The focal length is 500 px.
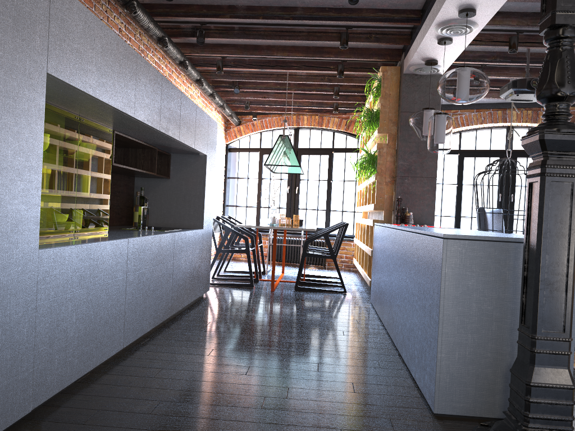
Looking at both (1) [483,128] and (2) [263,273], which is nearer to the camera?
(2) [263,273]

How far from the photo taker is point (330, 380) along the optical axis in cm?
272

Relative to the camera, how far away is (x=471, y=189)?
43264 millimetres

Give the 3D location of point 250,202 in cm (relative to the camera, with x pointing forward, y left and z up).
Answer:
(4563, 337, 145)

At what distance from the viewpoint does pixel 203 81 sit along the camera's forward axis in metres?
6.27

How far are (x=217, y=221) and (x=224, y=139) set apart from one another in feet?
11.9

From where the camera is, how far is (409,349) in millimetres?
2961

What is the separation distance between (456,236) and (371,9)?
283 centimetres

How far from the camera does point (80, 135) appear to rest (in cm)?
300

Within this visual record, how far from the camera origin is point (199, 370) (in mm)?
2774

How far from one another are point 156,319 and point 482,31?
12.9 ft

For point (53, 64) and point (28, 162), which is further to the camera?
point (53, 64)

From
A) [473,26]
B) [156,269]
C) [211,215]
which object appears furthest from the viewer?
[211,215]

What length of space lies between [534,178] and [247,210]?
4386 centimetres

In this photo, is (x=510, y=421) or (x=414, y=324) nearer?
(x=510, y=421)

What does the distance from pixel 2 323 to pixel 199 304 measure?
9.51 feet

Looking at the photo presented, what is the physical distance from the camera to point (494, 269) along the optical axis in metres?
2.26

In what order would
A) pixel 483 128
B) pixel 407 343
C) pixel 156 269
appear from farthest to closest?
pixel 483 128 → pixel 156 269 → pixel 407 343

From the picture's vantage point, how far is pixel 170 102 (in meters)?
3.63

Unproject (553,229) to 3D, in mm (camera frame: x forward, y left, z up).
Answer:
(1932, -1032, -41)

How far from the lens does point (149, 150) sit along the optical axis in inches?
172

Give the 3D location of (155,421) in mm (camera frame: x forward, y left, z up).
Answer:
(2087, 552, -849)

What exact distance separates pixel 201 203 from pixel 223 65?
2008 mm
